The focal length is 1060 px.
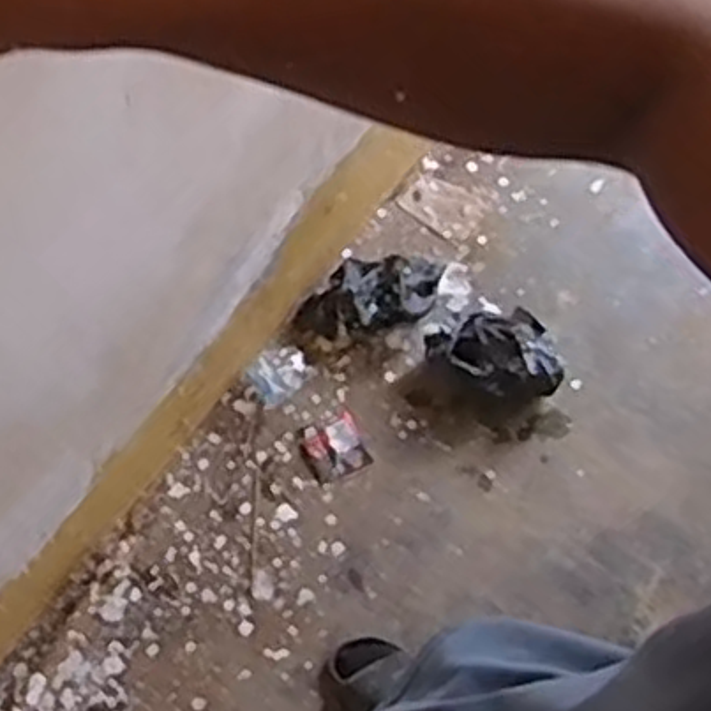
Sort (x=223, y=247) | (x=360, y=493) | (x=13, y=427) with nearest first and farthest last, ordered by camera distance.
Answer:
(x=13, y=427)
(x=223, y=247)
(x=360, y=493)

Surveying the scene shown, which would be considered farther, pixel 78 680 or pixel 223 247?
pixel 78 680

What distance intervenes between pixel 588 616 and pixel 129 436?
2.227ft

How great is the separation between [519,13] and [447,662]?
1.336 feet

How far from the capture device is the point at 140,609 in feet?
4.587

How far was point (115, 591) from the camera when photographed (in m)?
1.397

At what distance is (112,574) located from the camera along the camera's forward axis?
1401mm

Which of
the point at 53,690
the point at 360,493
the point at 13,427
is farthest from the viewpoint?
the point at 360,493

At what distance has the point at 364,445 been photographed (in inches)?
59.91

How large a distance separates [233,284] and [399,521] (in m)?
0.436

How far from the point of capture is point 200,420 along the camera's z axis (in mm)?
1479

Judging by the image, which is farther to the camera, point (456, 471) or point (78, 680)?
point (456, 471)

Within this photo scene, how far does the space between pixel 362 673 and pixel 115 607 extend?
340 mm

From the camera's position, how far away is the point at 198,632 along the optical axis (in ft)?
4.599

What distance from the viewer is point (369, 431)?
1538mm

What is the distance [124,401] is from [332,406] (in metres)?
0.408

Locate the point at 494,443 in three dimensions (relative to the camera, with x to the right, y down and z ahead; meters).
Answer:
(0.201, 0.129, 1.556)

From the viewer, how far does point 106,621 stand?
138.2cm

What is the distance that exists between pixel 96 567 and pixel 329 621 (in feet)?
1.061

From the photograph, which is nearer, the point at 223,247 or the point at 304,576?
the point at 223,247

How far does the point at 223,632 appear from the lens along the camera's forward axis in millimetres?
1404

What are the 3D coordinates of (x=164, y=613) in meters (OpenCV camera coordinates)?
(-0.257, 0.348, 1.405)

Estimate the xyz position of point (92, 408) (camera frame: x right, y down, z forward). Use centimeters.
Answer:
(-28.1, 5.7, 112.2)
